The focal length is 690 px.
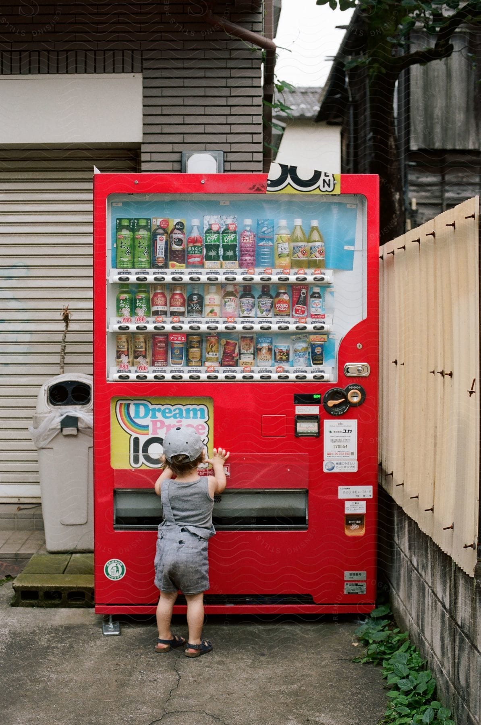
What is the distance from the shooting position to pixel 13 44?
18.1 feet

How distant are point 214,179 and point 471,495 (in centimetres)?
225

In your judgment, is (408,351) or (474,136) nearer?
(408,351)

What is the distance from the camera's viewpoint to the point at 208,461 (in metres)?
3.87

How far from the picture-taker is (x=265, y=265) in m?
4.07

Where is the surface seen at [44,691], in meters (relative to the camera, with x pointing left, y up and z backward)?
(0.93, -1.56, -3.26)

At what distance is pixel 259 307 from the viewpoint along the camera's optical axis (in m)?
4.14

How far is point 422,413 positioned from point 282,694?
59.2 inches

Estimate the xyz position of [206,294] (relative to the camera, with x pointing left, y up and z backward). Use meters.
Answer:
(0.21, 0.40, -4.11)

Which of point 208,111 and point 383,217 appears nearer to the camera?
point 208,111

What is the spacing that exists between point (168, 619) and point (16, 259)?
3419 mm

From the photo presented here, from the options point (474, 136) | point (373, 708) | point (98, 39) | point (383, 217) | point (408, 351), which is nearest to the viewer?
point (373, 708)

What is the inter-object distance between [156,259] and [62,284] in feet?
6.55

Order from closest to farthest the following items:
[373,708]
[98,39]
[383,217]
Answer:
[373,708], [98,39], [383,217]

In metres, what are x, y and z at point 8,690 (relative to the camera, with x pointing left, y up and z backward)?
(1.10, -1.55, -3.26)

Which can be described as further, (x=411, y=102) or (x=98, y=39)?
(x=411, y=102)

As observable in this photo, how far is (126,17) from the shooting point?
18.0ft

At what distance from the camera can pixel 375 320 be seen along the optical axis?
3988 mm

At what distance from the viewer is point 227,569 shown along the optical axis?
401cm

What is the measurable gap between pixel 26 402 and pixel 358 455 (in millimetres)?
3043

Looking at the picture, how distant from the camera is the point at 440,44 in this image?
775 centimetres

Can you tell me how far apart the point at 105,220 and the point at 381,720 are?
2.90 meters

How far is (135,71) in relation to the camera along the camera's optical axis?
5.50 meters
